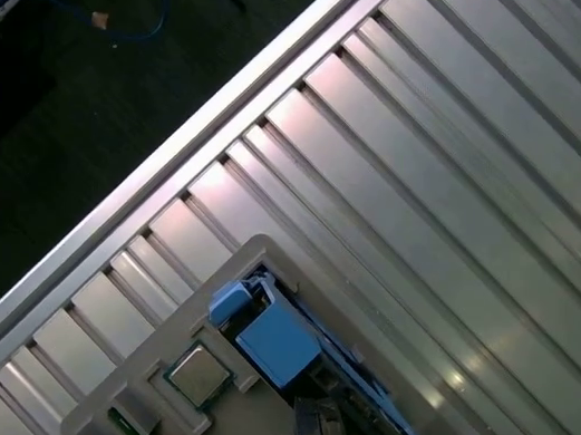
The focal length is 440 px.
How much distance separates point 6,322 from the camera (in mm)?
320

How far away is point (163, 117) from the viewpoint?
113.9 cm

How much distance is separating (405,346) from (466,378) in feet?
0.168

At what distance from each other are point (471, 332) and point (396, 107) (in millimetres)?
176

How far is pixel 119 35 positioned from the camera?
3.815 feet

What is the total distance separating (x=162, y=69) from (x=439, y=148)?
0.993 metres

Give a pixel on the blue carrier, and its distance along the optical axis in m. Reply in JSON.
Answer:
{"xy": [276, 339], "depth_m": 0.164}

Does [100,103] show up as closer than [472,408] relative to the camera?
No

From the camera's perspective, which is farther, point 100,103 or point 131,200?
point 100,103

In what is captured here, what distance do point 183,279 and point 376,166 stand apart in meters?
0.164

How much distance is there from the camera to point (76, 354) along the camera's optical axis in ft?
1.044

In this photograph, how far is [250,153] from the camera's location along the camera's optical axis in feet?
1.080

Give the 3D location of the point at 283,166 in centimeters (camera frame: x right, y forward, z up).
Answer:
(-0.5, 32.8, 3.7)

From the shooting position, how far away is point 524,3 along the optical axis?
334 millimetres

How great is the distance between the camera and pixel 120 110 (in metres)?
1.145

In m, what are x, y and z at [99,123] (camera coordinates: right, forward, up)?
(-0.495, 1.144, 0.244)

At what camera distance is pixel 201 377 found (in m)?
0.298
